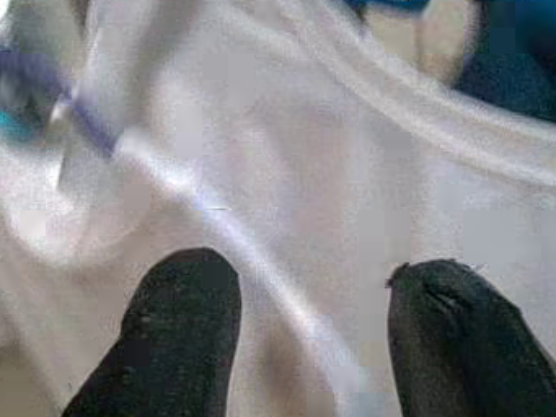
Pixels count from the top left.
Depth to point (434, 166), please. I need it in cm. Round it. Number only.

25

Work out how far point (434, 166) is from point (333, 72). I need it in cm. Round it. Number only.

5

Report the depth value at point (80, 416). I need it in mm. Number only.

66

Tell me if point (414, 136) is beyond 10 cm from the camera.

yes

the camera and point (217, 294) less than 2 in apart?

no

